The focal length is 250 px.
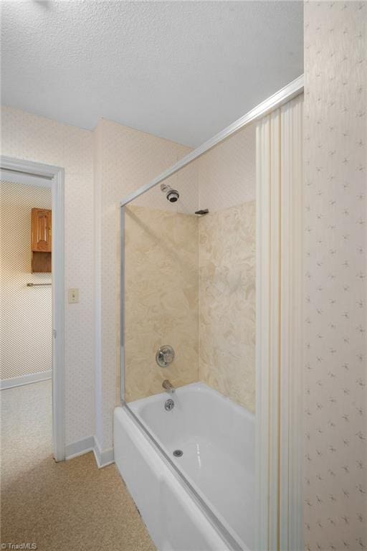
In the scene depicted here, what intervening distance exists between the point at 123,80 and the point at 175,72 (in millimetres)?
308

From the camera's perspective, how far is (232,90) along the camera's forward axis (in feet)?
5.02

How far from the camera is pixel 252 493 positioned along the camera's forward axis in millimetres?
1464

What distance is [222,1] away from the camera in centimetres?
103

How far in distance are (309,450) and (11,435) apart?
248 centimetres

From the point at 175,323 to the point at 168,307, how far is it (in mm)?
152

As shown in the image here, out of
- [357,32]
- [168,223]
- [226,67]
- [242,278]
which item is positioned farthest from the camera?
[168,223]

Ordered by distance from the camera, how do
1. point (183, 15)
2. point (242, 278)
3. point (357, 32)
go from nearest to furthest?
point (357, 32) < point (183, 15) < point (242, 278)

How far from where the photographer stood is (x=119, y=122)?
187 cm

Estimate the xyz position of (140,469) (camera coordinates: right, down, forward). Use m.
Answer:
(-0.24, 1.08, 1.41)

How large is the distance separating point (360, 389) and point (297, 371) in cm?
16

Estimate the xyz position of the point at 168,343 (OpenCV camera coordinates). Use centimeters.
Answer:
(-12, 56, 207)

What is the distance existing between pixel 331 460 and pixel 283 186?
672mm

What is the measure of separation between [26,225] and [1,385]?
192 cm

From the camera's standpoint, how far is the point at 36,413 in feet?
8.11

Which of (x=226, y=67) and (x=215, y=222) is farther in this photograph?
(x=215, y=222)

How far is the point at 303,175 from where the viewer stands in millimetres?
638

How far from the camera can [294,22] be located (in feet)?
3.64

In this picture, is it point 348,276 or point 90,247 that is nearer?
point 348,276

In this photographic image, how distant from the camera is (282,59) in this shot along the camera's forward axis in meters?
1.30

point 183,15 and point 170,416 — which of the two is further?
point 170,416

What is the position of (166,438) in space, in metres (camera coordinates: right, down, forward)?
(-0.13, 1.21, 1.88)

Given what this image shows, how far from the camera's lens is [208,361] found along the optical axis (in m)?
2.11
